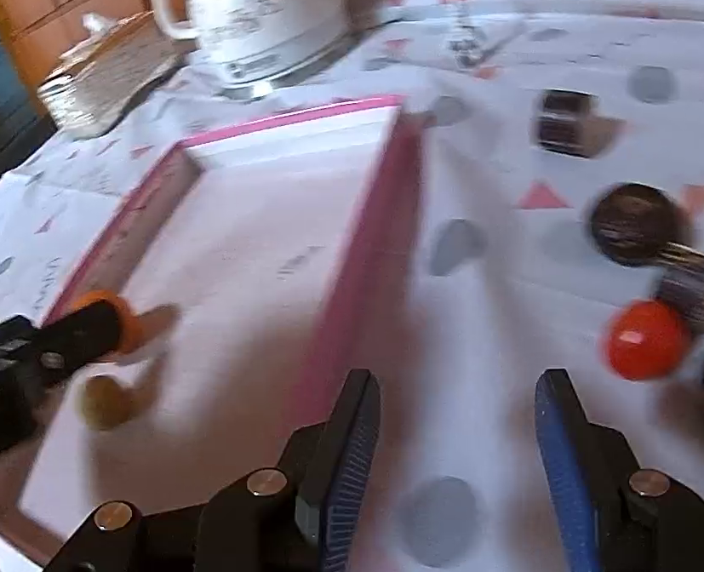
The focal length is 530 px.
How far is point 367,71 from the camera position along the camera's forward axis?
1.319 ft

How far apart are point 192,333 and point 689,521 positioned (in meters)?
0.24

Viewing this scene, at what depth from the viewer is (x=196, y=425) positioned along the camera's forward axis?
22.1 centimetres

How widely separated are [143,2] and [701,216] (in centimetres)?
89.5

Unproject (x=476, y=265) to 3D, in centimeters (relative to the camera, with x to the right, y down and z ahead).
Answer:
(5.3, -0.9, 21.8)

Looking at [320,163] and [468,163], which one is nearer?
[468,163]

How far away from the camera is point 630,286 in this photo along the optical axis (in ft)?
0.66

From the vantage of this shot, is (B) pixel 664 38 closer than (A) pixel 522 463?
No

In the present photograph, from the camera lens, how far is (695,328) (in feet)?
0.53

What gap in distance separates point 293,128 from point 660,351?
27.1cm

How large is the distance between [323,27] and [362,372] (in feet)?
1.39

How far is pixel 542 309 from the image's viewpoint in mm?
207

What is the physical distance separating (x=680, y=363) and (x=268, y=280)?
0.20m

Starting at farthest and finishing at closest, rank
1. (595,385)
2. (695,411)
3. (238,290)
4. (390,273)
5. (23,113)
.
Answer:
(23,113)
(238,290)
(390,273)
(595,385)
(695,411)

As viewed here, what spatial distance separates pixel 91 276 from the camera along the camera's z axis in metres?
0.31

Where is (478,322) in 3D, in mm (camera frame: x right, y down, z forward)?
(49, 15, 202)

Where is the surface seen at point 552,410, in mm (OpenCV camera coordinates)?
(40, 26, 100)

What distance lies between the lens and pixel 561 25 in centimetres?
38.2

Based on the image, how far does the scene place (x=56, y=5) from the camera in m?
0.93

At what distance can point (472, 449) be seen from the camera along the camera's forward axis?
174 millimetres

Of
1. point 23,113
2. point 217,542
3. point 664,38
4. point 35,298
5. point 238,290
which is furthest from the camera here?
point 23,113

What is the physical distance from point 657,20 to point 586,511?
418mm

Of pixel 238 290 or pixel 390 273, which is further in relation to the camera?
pixel 238 290
